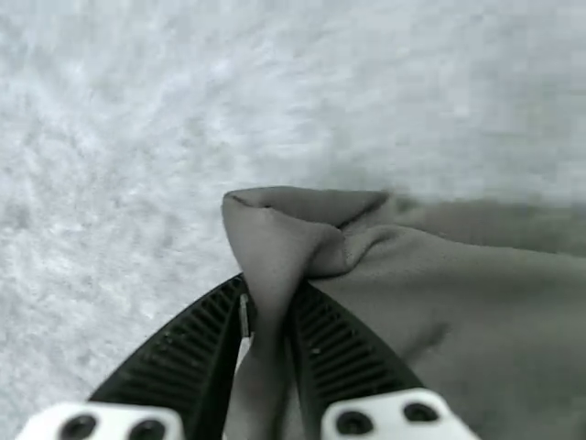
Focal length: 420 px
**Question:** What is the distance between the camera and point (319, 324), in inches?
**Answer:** 4.0 in.

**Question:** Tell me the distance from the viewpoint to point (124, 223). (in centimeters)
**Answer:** 16.5 cm.

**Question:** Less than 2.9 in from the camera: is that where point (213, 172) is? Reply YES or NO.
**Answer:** NO.

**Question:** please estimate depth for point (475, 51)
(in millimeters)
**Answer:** 150 mm.

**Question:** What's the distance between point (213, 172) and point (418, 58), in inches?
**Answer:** 3.4 in.

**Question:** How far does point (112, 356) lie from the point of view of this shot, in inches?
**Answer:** 6.9 in.

